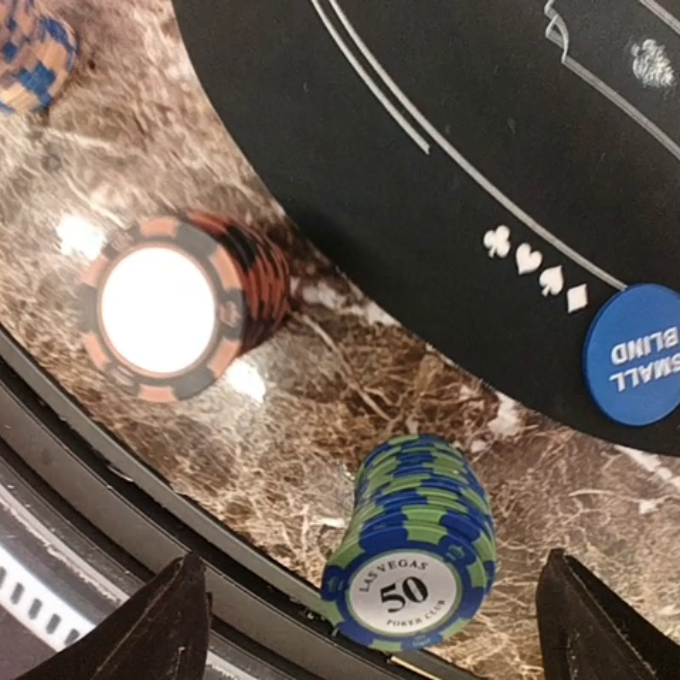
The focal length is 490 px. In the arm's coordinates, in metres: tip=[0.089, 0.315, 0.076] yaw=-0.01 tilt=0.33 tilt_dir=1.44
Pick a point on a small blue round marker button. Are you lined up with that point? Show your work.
Small blue round marker button: at (642, 350)
Going straight down, the gripper lands at: (373, 565)
Error right in the picture ≈ 0.094 m
Error up in the picture ≈ 0.042 m
Picture right, in the arm's axes = (cos(yaw), sin(yaw)) = (cos(-0.01), sin(-0.01)) = (1.000, -0.010)
Picture up, in the arm's axes = (-sin(yaw), cos(yaw)) = (0.010, 1.000)
Move = error right × picture right + error up × picture up = 0.094 × (1.000, -0.010) + 0.042 × (0.010, 1.000) = (0.094, 0.041) m
Target = tip + move = (0.089, 0.315) + (0.094, 0.041) = (0.183, 0.356) m
Distance to move = √(0.094² + 0.041²) = 0.103 m
Lined up (within 0.02 m)? 0.103 ≥ 0.02, so no
